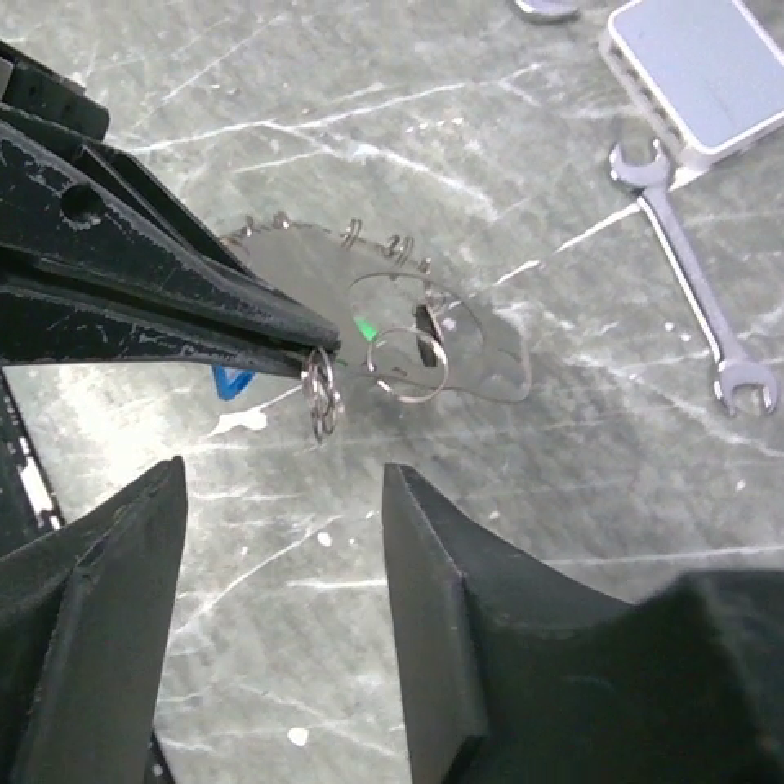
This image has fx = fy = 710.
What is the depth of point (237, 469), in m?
0.413
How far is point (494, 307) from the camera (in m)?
0.410
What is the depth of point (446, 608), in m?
0.078
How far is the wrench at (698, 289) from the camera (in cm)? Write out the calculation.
True size: about 14.0 cm
Endpoints: (638, 163), (745, 385)
Apparent size = sqrt((745 - 638)^2 + (385 - 163)^2) = 246 px
Distance from the camera = focal length * true size / apparent size = 710 * 14.0 / 246 = 40.4 cm
